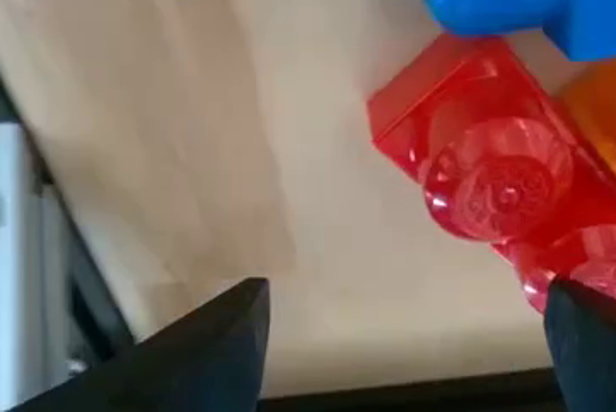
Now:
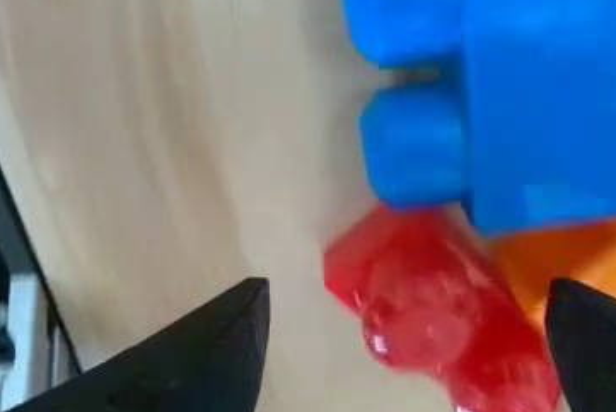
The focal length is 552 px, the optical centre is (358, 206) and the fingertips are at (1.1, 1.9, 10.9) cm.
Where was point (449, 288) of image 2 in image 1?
[528, 138]
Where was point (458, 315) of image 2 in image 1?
[541, 169]
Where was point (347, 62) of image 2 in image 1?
out of view
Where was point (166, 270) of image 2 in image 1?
[169, 121]
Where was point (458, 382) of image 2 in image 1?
[528, 254]
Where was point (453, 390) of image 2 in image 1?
[521, 263]
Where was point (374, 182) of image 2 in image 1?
[434, 3]
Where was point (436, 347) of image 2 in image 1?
[508, 212]
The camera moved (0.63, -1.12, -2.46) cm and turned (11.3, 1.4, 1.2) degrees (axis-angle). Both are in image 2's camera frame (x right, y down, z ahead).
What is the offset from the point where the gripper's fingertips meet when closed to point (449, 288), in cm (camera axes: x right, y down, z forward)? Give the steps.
In image 1: (528, 138)
Lens distortion: small
Without the rotation = (528, 138) rotated by (-11.3, -1.4, -1.2) degrees = (512, 244)
Disparity in x = 512 - 449 = 63 px
Pixels from centre = 512 - 358 = 154 px
Depth = (focal length · move right - pixels from centre · move ahead) / disparity = (552 · 0.63 - 154 · (-2.46)) / 63 = (347.76 - (-378.84)) / 63 = 726.6 / 63 = 11.5 cm
Right of the camera = (x - centre x) · depth / focal length = (449 - 358) · 11.5 / 552 = 1.9 cm
Down from the camera = (y - centre y) · depth / focal length = (288 - 206) · 11.5 / 552 = 1.7 cm
From the fingertips = (right, down, depth) - fingertips = (1.9, 1.7, 11.5) - (1.1, 1.9, 10.9) = (0.8, -0.2, 0.6) cm
Would closing now pinch that exact spot? maybe
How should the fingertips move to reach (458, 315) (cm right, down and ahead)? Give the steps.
In image 1: (541, 169)
Lens distortion: small
Without the rotation = (541, 169) rotated by (-11.3, -1.4, -1.2) degrees = (527, 274)
Disparity in x = 527 - 458 = 69 px
Pixels from centre = 527 - 358 = 169 px
Depth = (focal length · move right - pixels from centre · move ahead) / disparity = (552 · 0.63 - 169 · (-2.46)) / 69 = (347.76 - (-415.74)) / 69 = 763.5 / 69 = 11.1 cm
Right of the camera = (x - centre x) · depth / focal length = (458 - 358) · 11.1 / 552 = 2.0 cm
Down from the camera = (y - centre y) · depth / focal length = (315 - 206) · 11.1 / 552 = 2.2 cm
From the fingertips = (right, down, depth) - fingertips = (2.0, 2.2, 11.1) - (1.1, 1.9, 10.9) = (0.9, 0.3, 0.2) cm
Would closing now pinch that exact spot? yes
